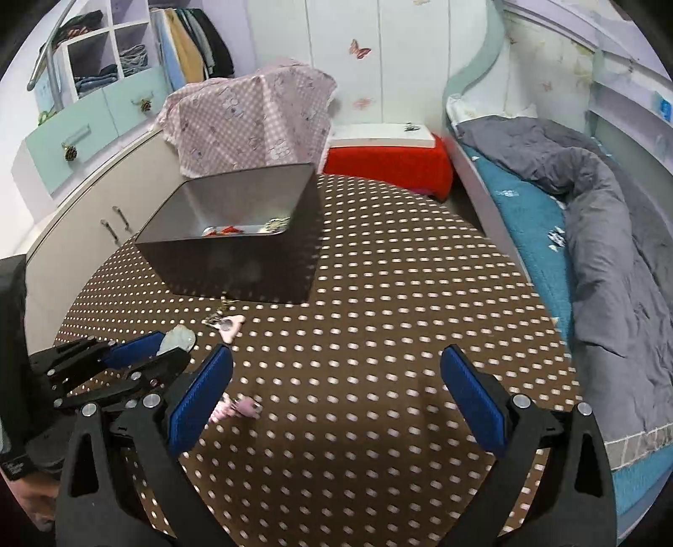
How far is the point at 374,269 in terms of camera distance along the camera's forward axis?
0.688ft

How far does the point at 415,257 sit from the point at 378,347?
8.8 cm

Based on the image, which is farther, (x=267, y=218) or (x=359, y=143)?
(x=359, y=143)

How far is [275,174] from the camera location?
21.3 centimetres

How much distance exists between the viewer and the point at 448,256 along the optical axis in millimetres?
210

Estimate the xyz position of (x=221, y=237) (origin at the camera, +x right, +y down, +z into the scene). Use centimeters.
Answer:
(-7.0, -2.3, 14.9)

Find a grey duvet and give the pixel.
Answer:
[610,236]

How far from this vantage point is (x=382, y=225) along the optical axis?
9.56 inches

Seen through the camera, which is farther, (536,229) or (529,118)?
(529,118)

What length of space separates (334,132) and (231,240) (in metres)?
1.414

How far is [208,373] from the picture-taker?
8.7 centimetres

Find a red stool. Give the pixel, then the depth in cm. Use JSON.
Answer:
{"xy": [387, 162], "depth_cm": 125.8}

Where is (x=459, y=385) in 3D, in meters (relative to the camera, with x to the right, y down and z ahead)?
(0.050, 0.044, 0.089)

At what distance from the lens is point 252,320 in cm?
18.9

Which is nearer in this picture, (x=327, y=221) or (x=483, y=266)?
(x=483, y=266)

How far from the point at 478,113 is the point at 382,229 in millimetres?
1441

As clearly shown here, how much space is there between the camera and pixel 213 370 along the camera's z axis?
0.091m

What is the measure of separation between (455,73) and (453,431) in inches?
66.45

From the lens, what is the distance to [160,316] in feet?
0.657

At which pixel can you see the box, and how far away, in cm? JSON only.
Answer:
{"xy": [236, 261], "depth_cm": 16.6}
